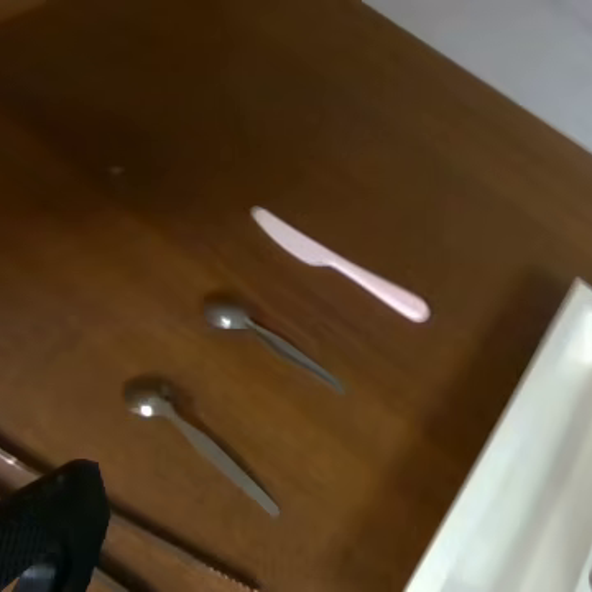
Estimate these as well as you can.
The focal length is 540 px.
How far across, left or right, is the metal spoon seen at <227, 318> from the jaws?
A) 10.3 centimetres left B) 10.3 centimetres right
A) 10.3 centimetres left
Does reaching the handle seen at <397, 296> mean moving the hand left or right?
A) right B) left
A) right
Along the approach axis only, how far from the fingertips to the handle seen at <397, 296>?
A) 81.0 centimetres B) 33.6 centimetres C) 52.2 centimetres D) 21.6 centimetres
B) 33.6 centimetres
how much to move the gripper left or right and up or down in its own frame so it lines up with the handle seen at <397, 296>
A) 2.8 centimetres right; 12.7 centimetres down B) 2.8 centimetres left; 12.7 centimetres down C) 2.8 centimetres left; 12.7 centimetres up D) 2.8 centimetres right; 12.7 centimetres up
A) 2.8 centimetres right; 12.7 centimetres down
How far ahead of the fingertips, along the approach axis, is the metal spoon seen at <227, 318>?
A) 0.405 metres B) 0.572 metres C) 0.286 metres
C) 0.286 metres
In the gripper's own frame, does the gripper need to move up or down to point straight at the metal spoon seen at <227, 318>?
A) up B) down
B) down
